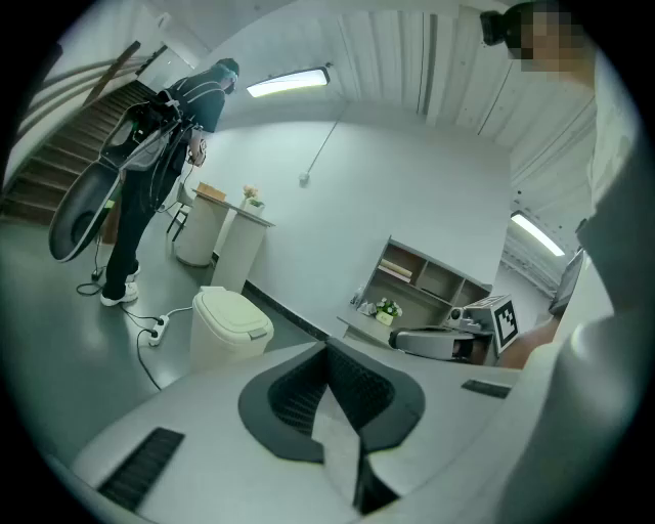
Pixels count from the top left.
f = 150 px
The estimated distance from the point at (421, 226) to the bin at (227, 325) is 144 cm.
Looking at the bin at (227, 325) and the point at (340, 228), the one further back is the point at (340, 228).
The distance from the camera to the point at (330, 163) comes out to 147 cm.
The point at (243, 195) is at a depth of 180 cm.
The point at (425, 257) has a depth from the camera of 110 cm.
